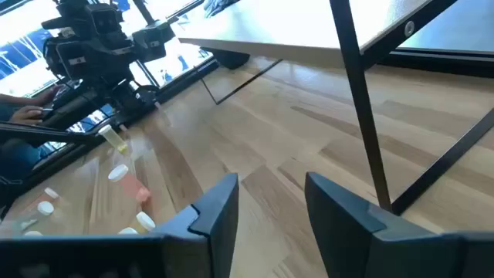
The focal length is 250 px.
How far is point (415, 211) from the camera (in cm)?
19.9
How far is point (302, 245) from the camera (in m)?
0.22
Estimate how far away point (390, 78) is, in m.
0.34
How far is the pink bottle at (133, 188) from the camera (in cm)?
35.8
